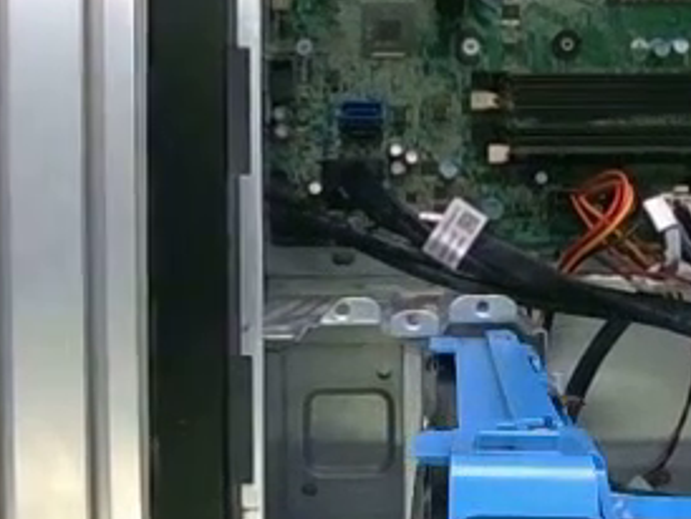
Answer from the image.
Work out how far the spot at (510,102) is from the camera's viewpoint.
a) 65 centimeters
b) 38 centimeters
=> b)
how much further back is the spot at (334,283) compared to the spot at (606,235)
a) 8 centimeters
b) 12 centimeters
=> a)
Report the depth value at the spot at (674,217).
a) 33 centimeters
b) 68 centimeters
=> a)
